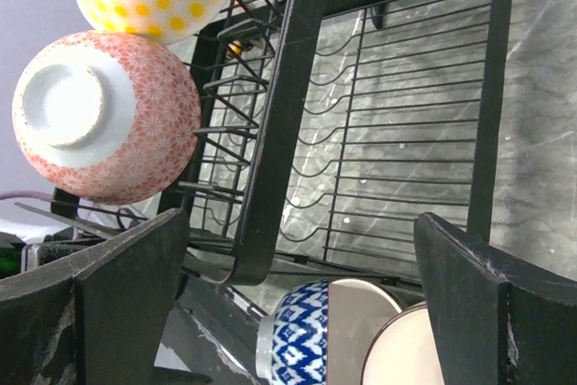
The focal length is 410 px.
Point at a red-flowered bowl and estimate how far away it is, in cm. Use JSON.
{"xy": [105, 98], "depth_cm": 22.1}
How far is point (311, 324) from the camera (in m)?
0.304
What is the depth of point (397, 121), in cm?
41.2
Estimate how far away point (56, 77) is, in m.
0.221
